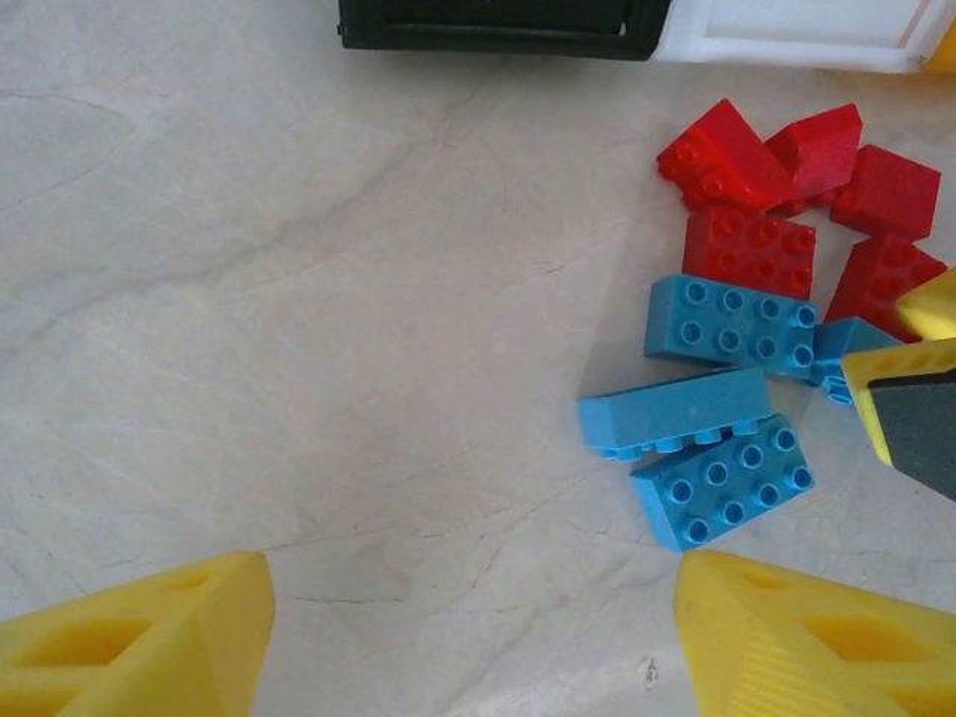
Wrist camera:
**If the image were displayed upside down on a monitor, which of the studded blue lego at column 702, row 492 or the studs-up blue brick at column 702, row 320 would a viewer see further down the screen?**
The studs-up blue brick.

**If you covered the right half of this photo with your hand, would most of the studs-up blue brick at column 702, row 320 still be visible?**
No.

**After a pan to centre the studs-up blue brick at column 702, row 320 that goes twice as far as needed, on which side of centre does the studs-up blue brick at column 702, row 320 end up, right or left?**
Left.

